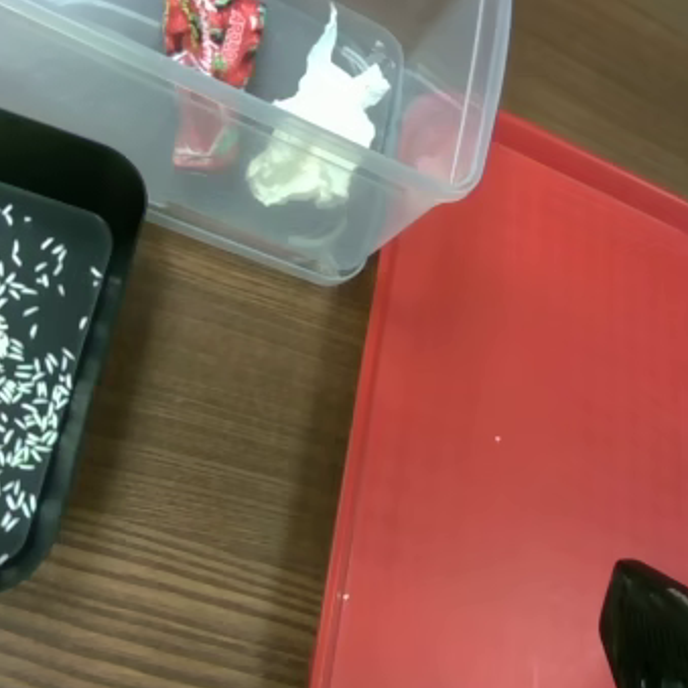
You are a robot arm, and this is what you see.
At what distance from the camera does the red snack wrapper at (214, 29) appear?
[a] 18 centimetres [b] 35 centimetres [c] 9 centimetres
b
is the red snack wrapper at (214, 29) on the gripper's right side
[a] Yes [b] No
b
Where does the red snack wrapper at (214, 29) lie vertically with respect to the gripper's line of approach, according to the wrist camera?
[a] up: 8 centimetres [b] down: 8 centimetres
a
